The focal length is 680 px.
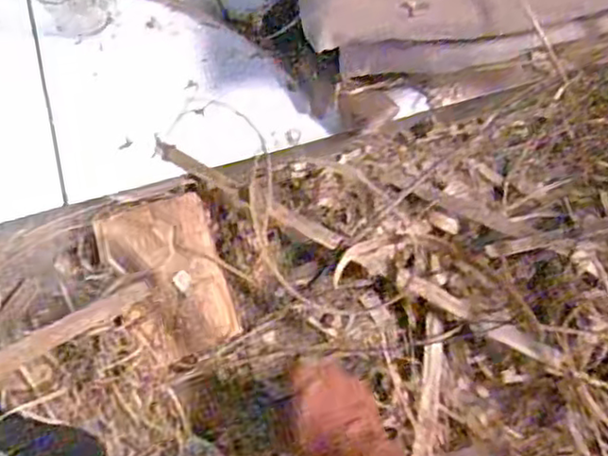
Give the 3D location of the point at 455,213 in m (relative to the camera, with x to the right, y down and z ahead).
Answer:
(0.162, -0.016, 0.725)

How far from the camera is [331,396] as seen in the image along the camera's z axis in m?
0.716

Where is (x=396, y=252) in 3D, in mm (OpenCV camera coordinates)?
(98, 25, 720)

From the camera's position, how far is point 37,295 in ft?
2.402

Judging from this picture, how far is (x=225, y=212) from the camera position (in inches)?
29.20

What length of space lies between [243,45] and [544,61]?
32.2 cm

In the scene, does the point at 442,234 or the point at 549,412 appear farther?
the point at 442,234

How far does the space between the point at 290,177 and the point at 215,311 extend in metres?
0.165

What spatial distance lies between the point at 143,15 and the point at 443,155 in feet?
1.203

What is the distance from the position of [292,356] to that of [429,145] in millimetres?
273

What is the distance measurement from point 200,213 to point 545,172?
1.224 feet

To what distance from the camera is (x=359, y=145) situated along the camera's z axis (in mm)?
744

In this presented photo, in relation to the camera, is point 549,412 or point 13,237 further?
point 13,237

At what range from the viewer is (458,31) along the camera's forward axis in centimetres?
58.7

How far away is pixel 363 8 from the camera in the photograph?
1.914 ft

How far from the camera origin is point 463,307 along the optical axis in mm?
703

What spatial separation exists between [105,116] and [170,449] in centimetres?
35.5

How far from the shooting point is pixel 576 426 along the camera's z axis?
654 millimetres

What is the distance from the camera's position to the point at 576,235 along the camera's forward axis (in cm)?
64.9

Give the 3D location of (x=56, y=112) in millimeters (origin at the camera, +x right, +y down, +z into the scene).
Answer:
(-269, -125, 727)
